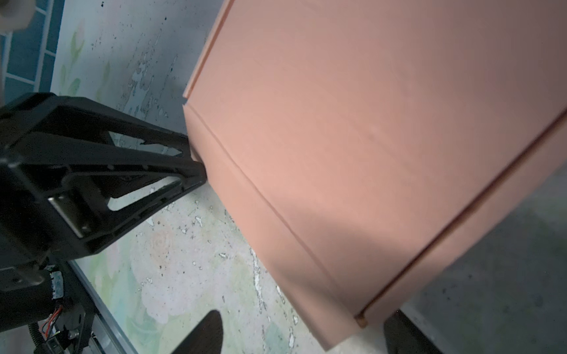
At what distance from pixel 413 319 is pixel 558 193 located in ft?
0.248

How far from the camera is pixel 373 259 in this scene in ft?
0.246

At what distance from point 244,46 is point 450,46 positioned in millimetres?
85

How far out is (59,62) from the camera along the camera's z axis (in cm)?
43.9

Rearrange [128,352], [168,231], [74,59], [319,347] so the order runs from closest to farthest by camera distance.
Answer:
[319,347] → [168,231] → [128,352] → [74,59]

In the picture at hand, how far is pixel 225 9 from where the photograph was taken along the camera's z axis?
0.119 m

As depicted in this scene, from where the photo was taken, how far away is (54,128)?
0.429 feet

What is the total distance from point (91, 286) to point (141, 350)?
133 mm

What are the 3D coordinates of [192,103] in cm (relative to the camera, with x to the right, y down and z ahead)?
(-5.2, -3.9, 13.6)

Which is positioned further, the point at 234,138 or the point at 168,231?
the point at 168,231

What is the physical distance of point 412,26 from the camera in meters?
0.069

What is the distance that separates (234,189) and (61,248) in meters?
0.094

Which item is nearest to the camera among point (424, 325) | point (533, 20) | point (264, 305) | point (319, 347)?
point (533, 20)

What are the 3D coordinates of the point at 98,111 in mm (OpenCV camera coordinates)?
(-105, -34, 140)

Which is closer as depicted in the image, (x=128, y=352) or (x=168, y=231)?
(x=168, y=231)

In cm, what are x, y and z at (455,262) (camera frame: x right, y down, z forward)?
(7.7, 3.6, 9.2)

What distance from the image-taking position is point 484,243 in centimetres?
8.7

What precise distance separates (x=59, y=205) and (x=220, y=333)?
0.316ft

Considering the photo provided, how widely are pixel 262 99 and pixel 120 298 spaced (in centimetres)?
28.1

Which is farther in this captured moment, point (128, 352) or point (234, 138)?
point (128, 352)

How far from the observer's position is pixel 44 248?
0.403ft

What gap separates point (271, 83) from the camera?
102 mm

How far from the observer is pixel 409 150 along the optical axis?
68 mm
